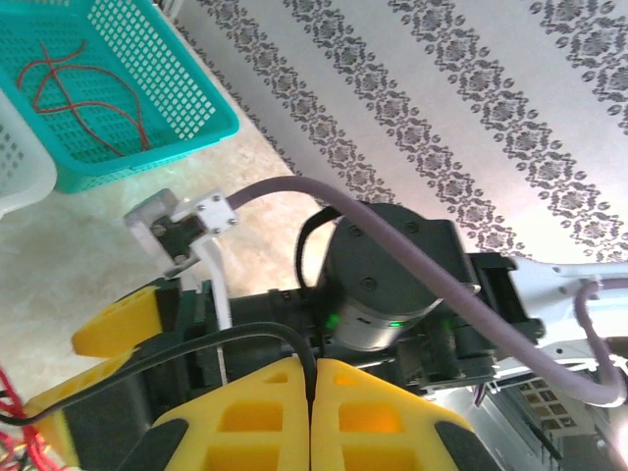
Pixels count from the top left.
By my estimate, point (14, 308) is 36.8 centimeters from the camera.
The vector from point (397, 161) to point (226, 366) has a length of 58.5 centimeters.
Between point (42, 49) and point (400, 167), the nearer to the camera turns out to be point (42, 49).
Point (226, 366) appears at a camera distance of 20.9 centimeters.
Looking at point (397, 161) and point (576, 144), the camera sits closer to point (576, 144).
The distance between the lens and point (311, 424) is 6.5 centimeters.
